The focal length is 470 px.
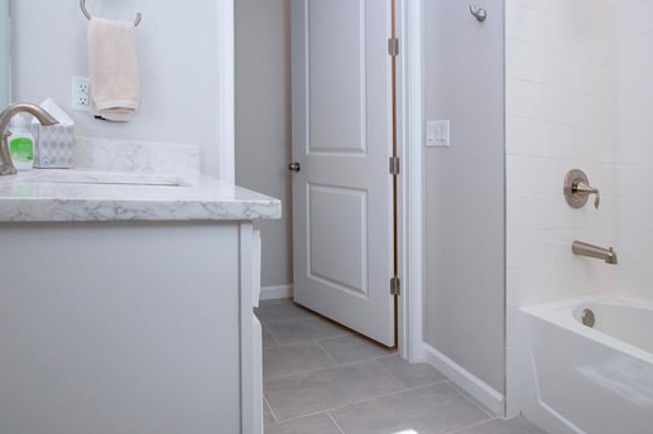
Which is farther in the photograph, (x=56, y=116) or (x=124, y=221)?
(x=56, y=116)

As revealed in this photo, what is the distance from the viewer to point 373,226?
90.8 inches

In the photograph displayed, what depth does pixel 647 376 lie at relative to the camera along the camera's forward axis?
1241 mm

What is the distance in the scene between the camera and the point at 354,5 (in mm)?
2364

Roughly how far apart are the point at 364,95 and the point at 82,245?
1918mm

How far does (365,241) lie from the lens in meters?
2.38

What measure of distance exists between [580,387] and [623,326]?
53cm

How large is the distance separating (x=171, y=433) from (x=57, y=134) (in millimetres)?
1201

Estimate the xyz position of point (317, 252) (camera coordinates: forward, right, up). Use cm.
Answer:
(277, -5, -21)

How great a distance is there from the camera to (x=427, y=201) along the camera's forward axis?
207 cm

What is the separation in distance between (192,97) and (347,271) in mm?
1211

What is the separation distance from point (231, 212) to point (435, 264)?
1.56 m

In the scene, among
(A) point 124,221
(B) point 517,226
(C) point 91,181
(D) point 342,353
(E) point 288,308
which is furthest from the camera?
(E) point 288,308

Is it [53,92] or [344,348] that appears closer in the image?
[53,92]

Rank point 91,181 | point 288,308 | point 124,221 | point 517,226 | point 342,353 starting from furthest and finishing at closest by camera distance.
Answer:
point 288,308 > point 342,353 > point 517,226 > point 91,181 > point 124,221

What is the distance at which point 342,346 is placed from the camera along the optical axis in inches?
91.2

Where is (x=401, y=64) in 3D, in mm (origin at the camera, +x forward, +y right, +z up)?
(2099, 334, 679)

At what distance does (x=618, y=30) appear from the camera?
75.3 inches

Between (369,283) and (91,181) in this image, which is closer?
(91,181)

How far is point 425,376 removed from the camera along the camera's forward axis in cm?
197

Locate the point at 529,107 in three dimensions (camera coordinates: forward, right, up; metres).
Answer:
(1.67, 0.73, 0.39)

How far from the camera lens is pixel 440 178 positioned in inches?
78.0

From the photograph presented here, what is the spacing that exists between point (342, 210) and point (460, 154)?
83 cm
